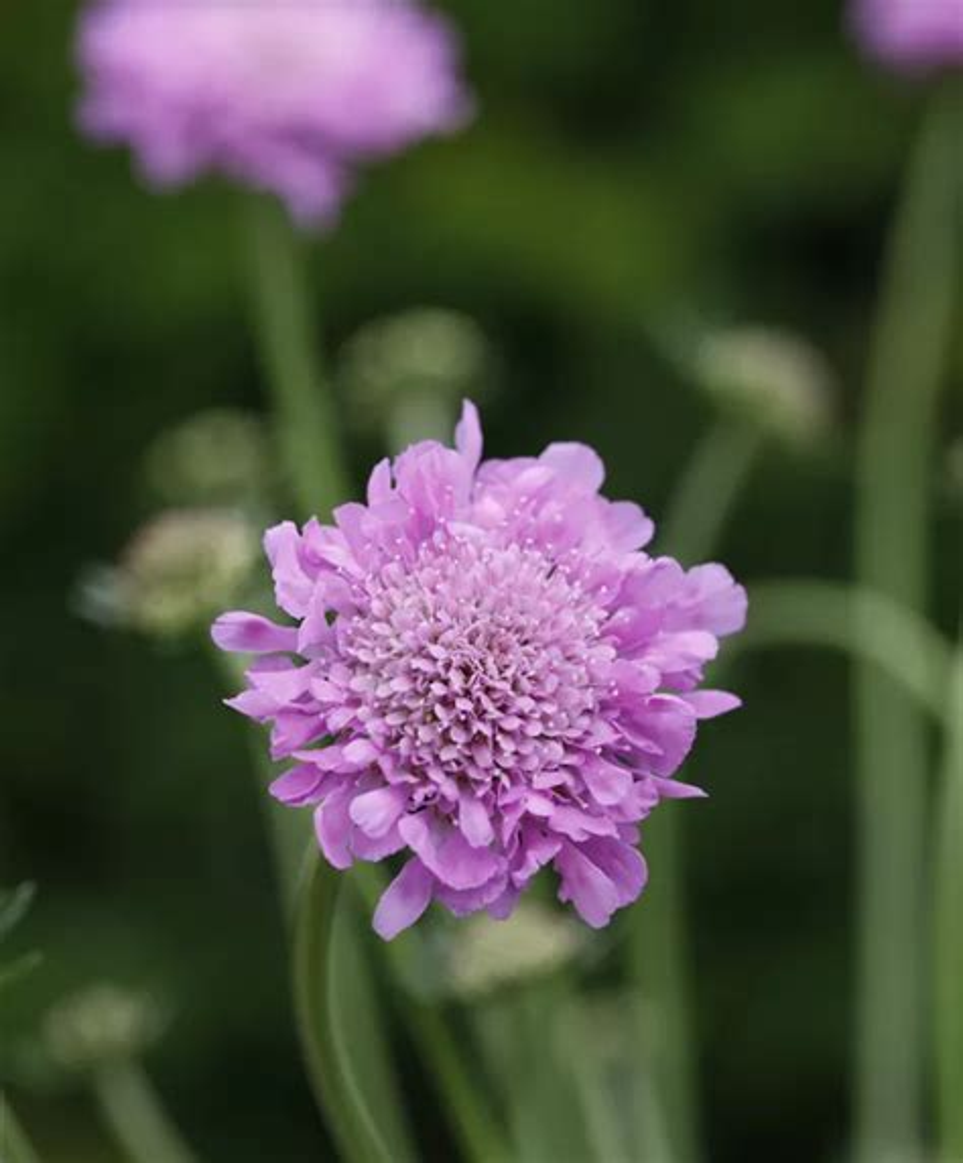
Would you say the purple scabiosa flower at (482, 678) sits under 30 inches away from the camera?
Yes.
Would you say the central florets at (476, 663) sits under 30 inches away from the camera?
Yes.
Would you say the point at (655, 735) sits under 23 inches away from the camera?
Yes.
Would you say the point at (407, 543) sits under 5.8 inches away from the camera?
No.
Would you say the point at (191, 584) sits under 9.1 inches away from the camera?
No.
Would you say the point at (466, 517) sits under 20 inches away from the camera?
Yes.
